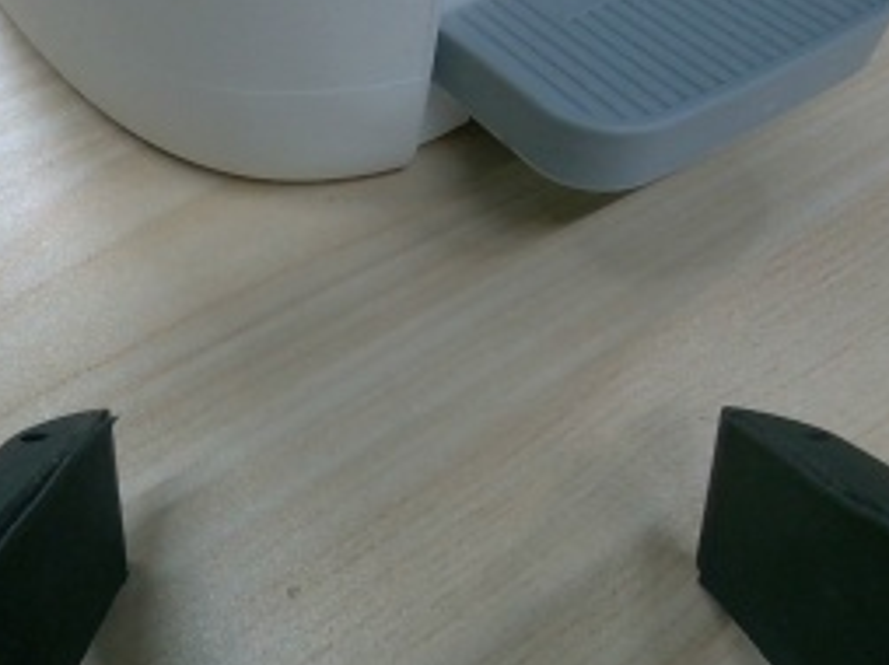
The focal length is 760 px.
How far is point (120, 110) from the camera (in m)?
0.137
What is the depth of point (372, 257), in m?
0.134
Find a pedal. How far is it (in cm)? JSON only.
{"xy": [663, 61], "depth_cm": 11.0}
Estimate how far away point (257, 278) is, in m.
0.131
